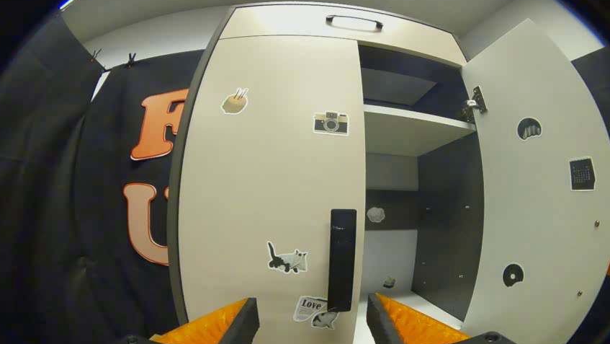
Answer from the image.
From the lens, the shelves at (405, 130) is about 416mm away.
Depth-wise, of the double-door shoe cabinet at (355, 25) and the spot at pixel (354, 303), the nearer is the spot at pixel (354, 303).
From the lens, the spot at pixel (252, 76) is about 321mm away.
